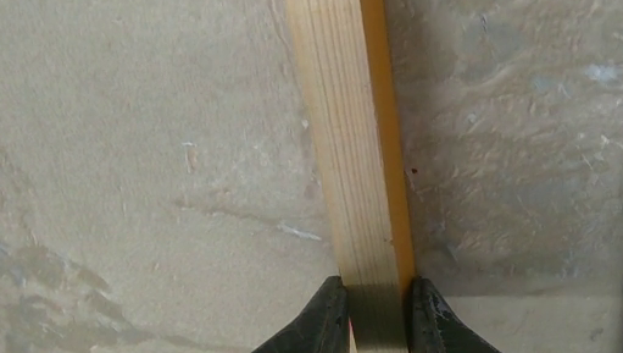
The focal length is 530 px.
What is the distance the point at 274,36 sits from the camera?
0.420 feet

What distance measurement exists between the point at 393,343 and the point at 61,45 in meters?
0.115

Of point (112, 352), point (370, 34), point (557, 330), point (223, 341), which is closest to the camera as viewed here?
point (370, 34)

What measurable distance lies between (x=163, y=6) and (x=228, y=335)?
0.106m

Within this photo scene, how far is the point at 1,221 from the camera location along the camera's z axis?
19.0 centimetres

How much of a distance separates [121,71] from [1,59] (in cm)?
3.6

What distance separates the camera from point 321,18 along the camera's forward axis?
0.341 feet

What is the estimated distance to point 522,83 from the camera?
113mm

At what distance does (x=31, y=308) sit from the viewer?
209 mm

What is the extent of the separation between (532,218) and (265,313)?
90mm

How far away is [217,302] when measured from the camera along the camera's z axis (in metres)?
0.177

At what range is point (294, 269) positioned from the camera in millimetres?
160

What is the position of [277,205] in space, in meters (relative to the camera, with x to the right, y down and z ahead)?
(-0.009, 0.008, 0.151)

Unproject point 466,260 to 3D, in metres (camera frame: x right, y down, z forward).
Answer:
(0.042, 0.023, 0.139)

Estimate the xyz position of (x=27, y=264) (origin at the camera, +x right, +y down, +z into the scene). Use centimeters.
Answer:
(-9.7, 3.1, 19.7)

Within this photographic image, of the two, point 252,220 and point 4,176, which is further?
point 4,176

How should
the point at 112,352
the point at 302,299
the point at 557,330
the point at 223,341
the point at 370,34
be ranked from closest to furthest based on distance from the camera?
the point at 370,34
the point at 557,330
the point at 302,299
the point at 223,341
the point at 112,352

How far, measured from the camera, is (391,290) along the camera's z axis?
0.414ft

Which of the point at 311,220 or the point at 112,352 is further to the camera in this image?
the point at 112,352

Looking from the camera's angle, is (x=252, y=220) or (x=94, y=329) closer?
(x=252, y=220)

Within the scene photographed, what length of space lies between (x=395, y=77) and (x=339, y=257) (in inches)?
1.74

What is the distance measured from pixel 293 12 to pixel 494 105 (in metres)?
0.049

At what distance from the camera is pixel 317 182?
14.3 cm
